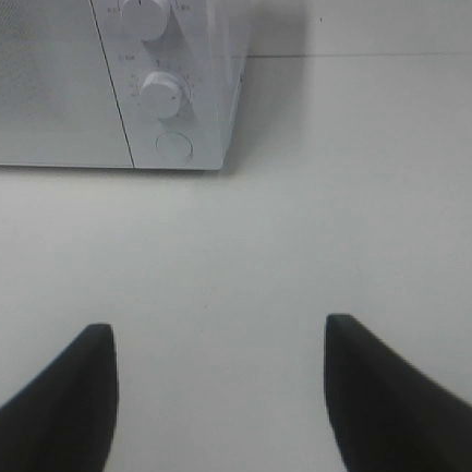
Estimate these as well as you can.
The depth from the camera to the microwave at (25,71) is 48.8 cm.
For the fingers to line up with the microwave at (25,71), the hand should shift 15.7 cm to the left.
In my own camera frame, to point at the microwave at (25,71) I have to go up.
